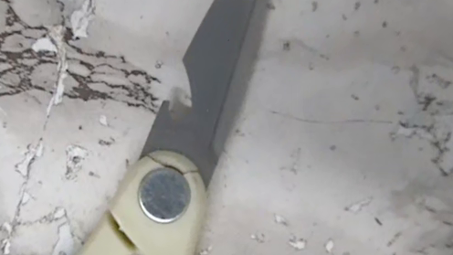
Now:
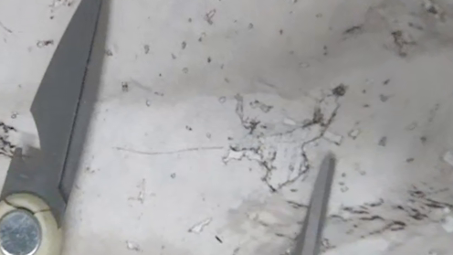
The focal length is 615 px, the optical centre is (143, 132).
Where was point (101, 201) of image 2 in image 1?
[250, 168]
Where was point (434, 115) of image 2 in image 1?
out of view
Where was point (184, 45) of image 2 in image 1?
[358, 6]
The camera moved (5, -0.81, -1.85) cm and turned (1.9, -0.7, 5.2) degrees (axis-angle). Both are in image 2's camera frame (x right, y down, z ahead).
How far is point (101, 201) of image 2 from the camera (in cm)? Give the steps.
Same point in image 1: (250, 168)
Lens distortion: small
Without the rotation = (250, 168) rotated by (-1.9, 0.7, -5.2) degrees = (262, 178)
Shift in x = 262 - 101 = 161 px
Pixels from centre = 262 - 143 = 119 px
Depth = (focal length * move right - pixels from centre * move ahead) / shift = (615 * 5 - 119 * (-1.85)) / 161 = (3075 - (-220.15)) / 161 = 3295.15 / 161 = 20.5 cm
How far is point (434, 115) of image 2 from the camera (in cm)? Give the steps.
Same point in image 1: out of view, so can't triangulate
Depth ≈ 19.3 cm
